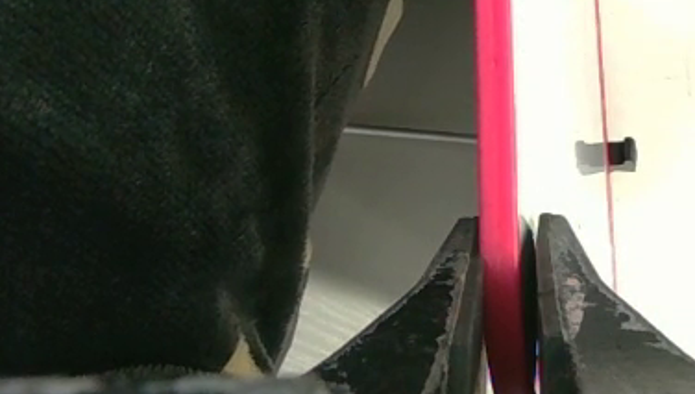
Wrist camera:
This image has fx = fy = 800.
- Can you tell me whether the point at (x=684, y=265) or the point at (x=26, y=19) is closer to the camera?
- the point at (x=26, y=19)
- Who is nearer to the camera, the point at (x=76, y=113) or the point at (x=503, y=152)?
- the point at (x=503, y=152)
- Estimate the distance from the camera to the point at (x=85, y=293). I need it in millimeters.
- 171 mm
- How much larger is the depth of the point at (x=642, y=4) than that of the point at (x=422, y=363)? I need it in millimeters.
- 385 mm
